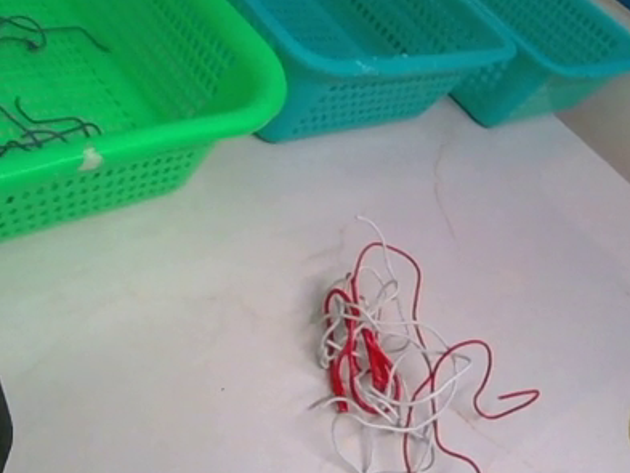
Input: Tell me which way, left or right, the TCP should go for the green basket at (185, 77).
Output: left
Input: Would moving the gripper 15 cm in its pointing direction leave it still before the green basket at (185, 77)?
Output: yes
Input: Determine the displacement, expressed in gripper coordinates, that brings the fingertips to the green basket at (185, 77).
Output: 8.7 cm left, 5.6 cm down, 33.8 cm forward
